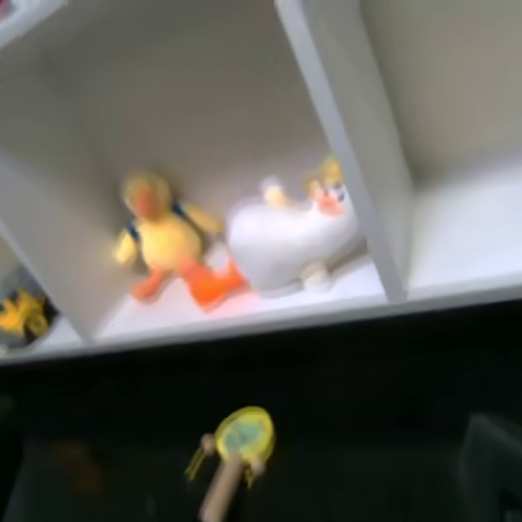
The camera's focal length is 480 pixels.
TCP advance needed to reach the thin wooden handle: 17 cm
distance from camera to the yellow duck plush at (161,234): 50 cm
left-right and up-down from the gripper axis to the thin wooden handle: Left by 2 cm / down by 24 cm
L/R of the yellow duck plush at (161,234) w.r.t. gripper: Left
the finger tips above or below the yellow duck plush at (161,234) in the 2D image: Below
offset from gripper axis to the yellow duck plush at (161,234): Left by 10 cm / down by 13 cm
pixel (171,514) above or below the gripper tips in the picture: Below
